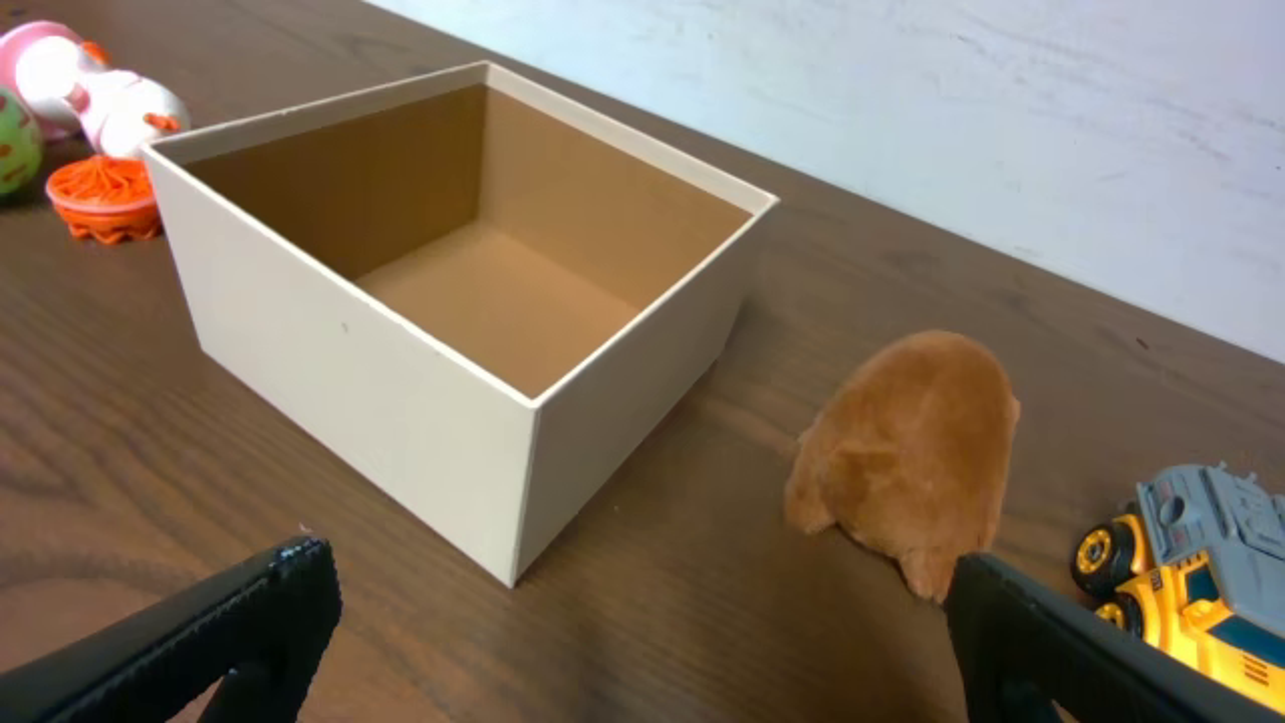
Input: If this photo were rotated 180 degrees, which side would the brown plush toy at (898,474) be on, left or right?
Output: left
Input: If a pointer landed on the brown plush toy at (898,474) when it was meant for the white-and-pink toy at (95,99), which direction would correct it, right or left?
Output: left
